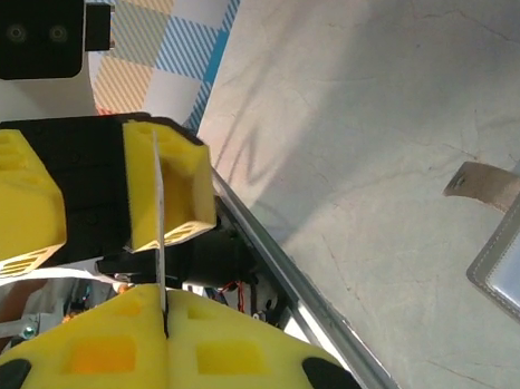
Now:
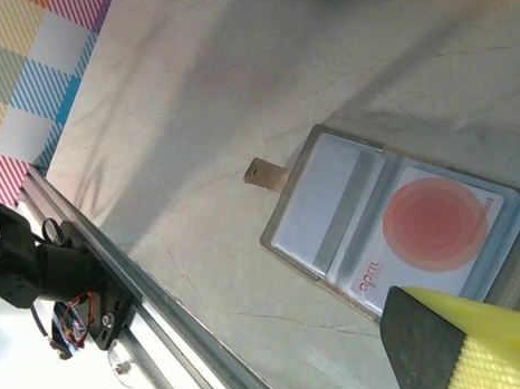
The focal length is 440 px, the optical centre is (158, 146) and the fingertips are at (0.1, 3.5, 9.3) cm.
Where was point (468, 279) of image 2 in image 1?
out of view
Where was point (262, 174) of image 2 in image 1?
[474, 182]
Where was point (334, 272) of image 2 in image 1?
out of view
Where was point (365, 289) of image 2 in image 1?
out of view
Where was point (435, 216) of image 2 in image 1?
out of view
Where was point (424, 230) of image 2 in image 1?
out of view
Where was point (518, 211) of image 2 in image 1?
out of view
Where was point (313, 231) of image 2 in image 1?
out of view
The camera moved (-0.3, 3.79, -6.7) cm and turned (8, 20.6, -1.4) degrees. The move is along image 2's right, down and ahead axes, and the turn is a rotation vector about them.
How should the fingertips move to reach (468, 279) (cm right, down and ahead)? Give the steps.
In image 1: out of view, so can't triangulate
Estimated depth ≈ 22.7 cm
Right of the camera ≈ 16.2 cm
Down from the camera ≈ 7.0 cm
Offset = (right, down, depth) - fingertips = (16.2, 7.0, 22.7) - (0.1, 3.5, 9.3) = (16.1, 3.5, 13.4) cm
Would the fingertips close on that exact spot? no
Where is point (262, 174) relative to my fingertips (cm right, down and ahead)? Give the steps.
In image 1: (474, 182)
Lens distortion: small
Without the rotation = (474, 182) rotated by (-8, -20.6, 1.4) degrees = (279, 240)
Parallax in y = 240 - 174 = 66 px
Pixels from centre = 240 - 146 = 94 px
Depth = (focal length × move down - pixels from centre × move ahead) / parallax = (440 × 3.79 - 94 × (-6.7)) / 66 = (1667.6 - (-629.8)) / 66 = 2297.4 / 66 = 34.8 cm
Right of the camera = (x - centre x) × depth / focal length = (262 - 158) × 34.8 / 440 = 8.2 cm
Down from the camera = (y - centre y) × depth / focal length = (174 - 146) × 34.8 / 440 = 2.2 cm
Offset = (right, down, depth) - fingertips = (8.2, 2.2, 34.8) - (0.1, 3.5, 9.3) = (8.1, -1.3, 25.5) cm
Would the fingertips close on that exact spot? no
